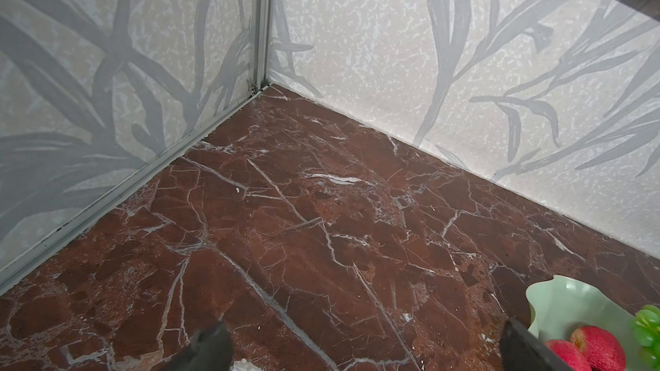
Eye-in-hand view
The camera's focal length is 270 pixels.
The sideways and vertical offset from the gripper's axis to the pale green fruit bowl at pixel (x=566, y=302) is 29.0 cm right and 22.7 cm down.
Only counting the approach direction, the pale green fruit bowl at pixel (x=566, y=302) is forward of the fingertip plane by 20.9 cm.
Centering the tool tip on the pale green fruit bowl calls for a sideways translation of 29.0 cm right.
